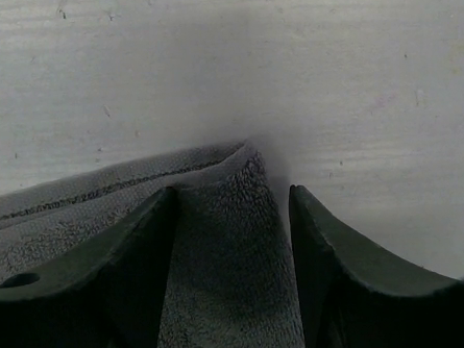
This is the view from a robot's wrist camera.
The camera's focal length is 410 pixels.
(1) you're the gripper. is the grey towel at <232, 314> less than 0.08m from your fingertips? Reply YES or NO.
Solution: YES.
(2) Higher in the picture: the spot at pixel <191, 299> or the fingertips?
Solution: The fingertips.
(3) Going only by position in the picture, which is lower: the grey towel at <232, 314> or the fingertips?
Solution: The grey towel at <232, 314>.
